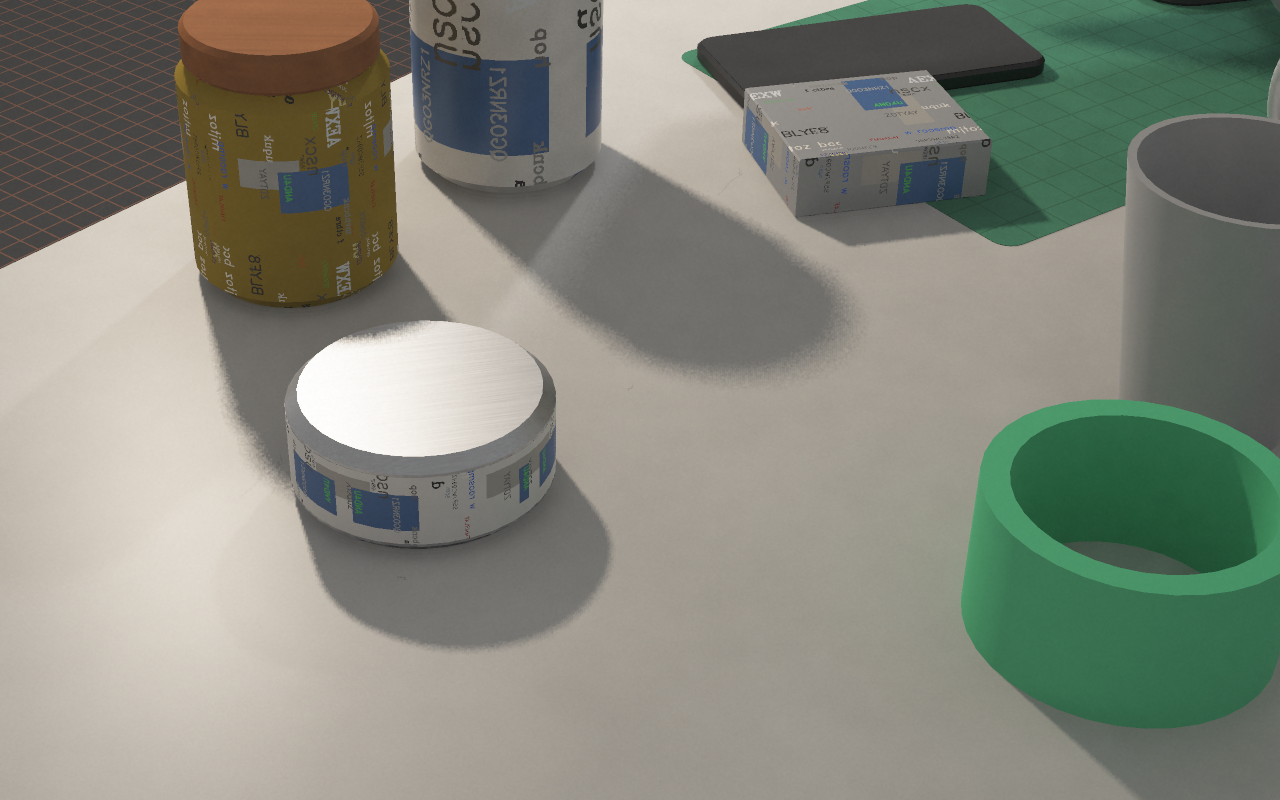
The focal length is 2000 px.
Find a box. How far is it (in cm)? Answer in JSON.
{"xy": [864, 143], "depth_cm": 79.5}
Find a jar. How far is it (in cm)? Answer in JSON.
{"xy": [287, 148], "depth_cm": 68.9}
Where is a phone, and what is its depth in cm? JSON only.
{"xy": [875, 49], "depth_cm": 91.3}
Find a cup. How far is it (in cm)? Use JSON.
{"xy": [1204, 270], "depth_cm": 61.8}
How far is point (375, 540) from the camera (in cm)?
61.1
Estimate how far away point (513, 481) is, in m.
0.61
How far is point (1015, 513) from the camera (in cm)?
55.9
